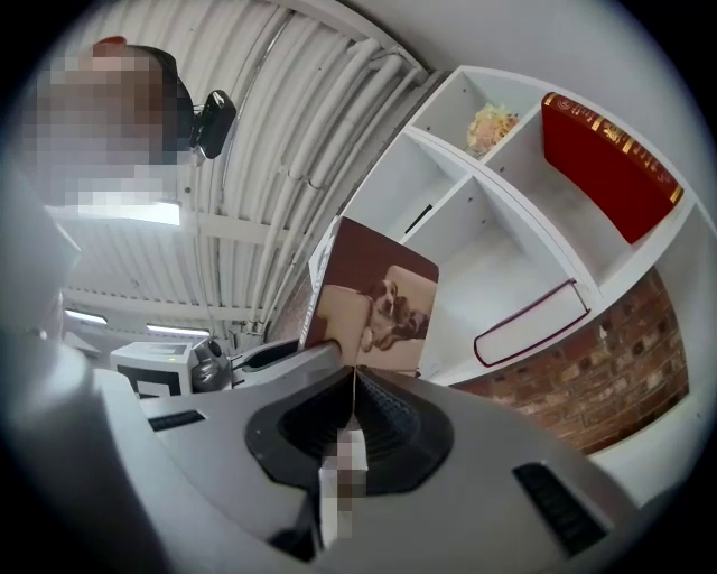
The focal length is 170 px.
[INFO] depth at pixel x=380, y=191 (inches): 23.2
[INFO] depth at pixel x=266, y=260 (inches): 59.9
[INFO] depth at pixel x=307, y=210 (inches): 47.5
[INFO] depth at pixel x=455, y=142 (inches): 17.6
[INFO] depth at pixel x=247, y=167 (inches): 42.5
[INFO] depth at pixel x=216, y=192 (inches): 44.6
